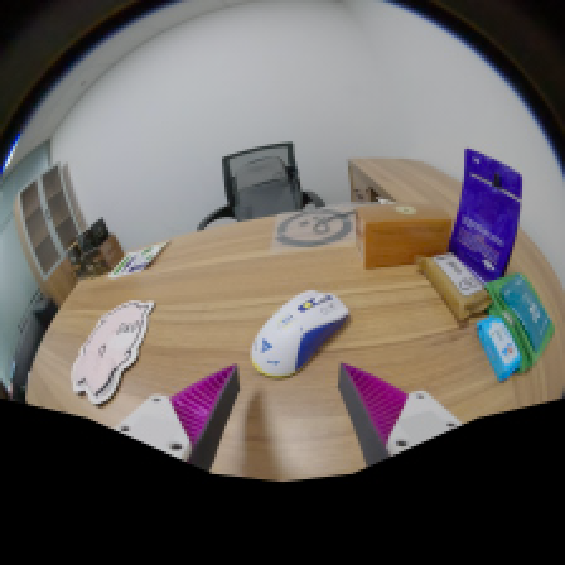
Which is farther away in this picture, the spot at pixel (399, 137) or the spot at pixel (397, 321)? Reply in plain English.
Answer: The spot at pixel (399, 137) is deeper.
What depth does the camera see the spot at pixel (404, 422) at? I need it in centimeters. Reply in plain English.
Answer: About 6.9cm from the camera.
When you look at this photo, can you tell me which of the two, the spot at pixel (319, 218) or the spot at pixel (175, 109), is positioned farther away from the camera that took it? Reply in plain English.
Answer: The spot at pixel (175, 109), I'd say.
how far between the spot at pixel (435, 220) and the spot at pixel (175, 109)
I need it in centimeters. Reply in plain English.
Answer: Around 181.3cm, point to point.
Which is nearer to us in this shot, the spot at pixel (435, 220) or the spot at pixel (356, 356)? Reply in plain English.
Answer: That would be the spot at pixel (356, 356).
